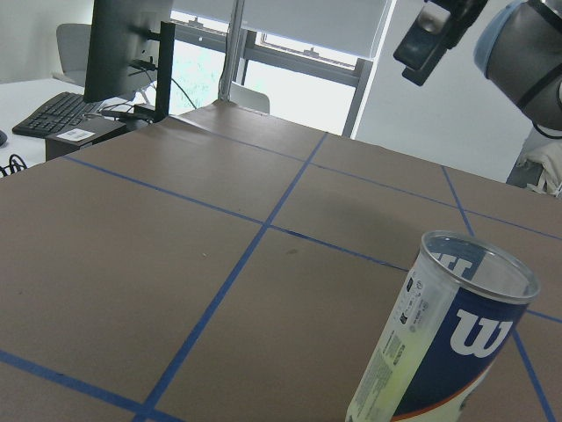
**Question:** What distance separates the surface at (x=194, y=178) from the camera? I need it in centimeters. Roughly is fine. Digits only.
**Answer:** 80

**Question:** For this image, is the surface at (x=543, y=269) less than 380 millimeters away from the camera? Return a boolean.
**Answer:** False

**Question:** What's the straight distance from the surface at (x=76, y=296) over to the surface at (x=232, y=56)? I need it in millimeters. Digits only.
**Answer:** 1117

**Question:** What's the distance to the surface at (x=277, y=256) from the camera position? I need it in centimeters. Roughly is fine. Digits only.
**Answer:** 62

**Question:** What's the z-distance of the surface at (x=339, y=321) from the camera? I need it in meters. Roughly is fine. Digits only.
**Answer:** 0.52

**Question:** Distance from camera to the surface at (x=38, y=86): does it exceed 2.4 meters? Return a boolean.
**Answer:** False

